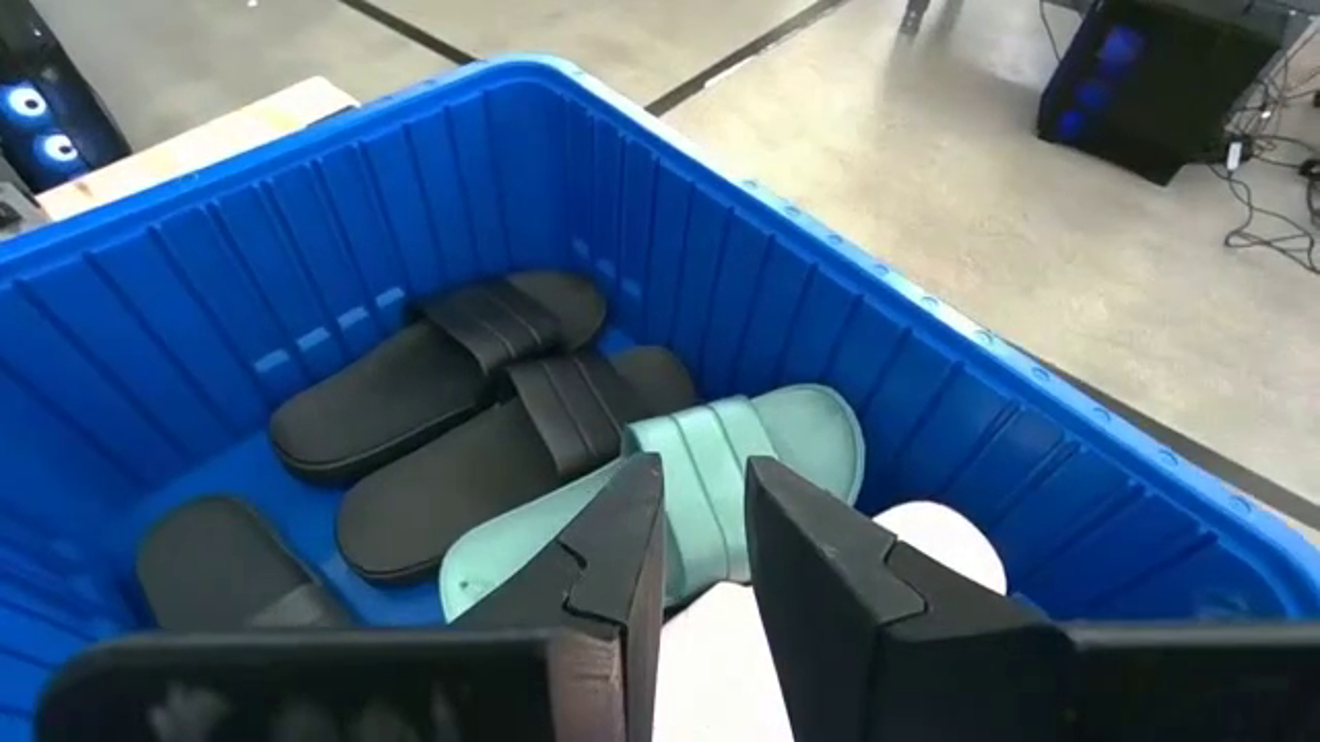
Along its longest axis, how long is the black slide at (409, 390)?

26.2cm

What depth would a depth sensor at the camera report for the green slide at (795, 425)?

39.9cm

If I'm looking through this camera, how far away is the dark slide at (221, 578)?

39.9cm

